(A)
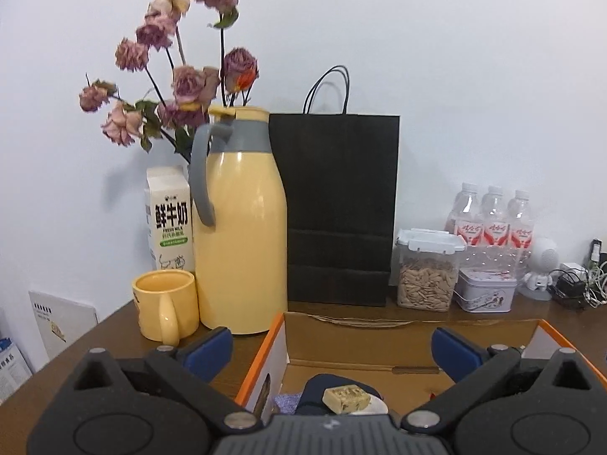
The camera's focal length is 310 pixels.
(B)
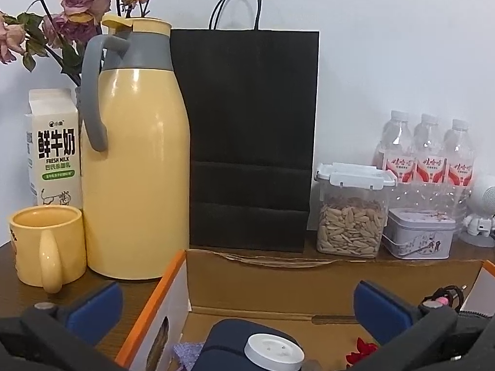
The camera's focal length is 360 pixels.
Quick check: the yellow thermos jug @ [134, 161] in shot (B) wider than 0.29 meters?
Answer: No.
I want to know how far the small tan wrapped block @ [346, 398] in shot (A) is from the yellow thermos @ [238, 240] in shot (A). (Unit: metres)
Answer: Just about 0.252 meters.
